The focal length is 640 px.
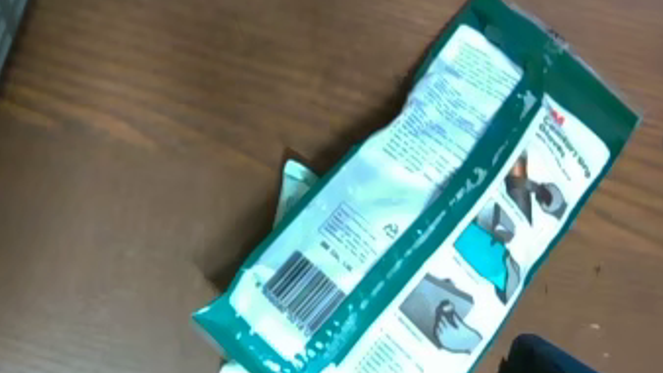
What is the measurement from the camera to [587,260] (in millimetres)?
439

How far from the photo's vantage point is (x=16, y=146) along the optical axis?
360 mm

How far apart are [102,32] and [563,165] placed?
0.30 m

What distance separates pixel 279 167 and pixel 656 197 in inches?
10.00

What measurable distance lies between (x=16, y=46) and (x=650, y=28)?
0.43 metres

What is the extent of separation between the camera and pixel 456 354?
1.219ft

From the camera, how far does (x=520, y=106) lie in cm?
41.1

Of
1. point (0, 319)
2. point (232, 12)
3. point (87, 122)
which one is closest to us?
point (0, 319)

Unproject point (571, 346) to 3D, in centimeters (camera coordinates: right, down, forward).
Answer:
(14.7, 9.9, 42.8)

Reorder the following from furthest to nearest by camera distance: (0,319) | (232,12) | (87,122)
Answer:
(232,12)
(87,122)
(0,319)

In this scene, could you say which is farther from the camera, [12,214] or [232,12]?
[232,12]

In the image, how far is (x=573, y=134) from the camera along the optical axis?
1.391 feet

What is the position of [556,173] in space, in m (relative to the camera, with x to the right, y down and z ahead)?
(0.134, -0.009, 0.411)

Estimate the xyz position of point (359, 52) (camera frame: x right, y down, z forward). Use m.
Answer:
(0.017, -0.088, 0.420)

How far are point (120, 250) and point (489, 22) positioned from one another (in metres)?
0.28

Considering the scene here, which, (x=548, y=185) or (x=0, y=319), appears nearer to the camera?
(x=0, y=319)

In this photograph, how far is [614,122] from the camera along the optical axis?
17.40 inches

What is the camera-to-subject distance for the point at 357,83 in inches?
16.42

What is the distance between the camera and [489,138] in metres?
0.40

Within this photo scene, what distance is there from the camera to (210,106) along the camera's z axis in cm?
39.1

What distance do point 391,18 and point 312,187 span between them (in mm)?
136

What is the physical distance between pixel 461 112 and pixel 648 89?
15.5 cm

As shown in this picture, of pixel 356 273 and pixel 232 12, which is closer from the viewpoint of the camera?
pixel 356 273
